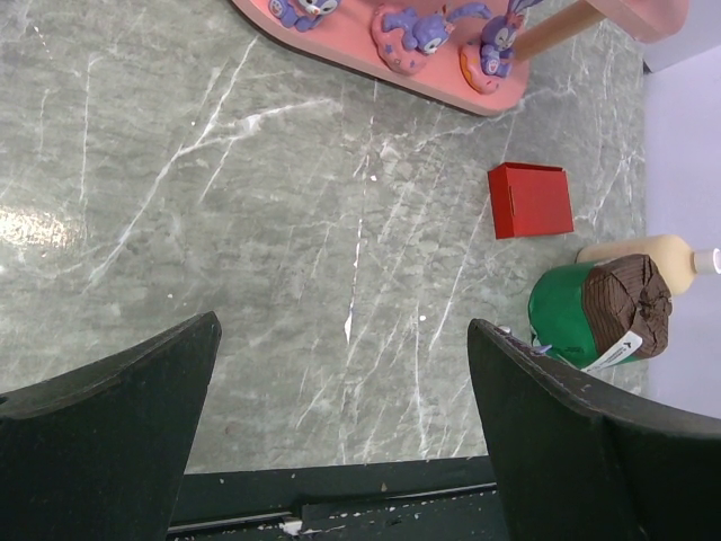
Question: From where the camera sits, does point (225, 61) lie nearer than the red box at pixel (530, 200)?
Answer: yep

Question: What depth does the camera see the small white tag at pixel (620, 351) at?
Answer: 17.7 inches

Question: distance from camera to point (350, 380)?
Answer: 14.9 inches

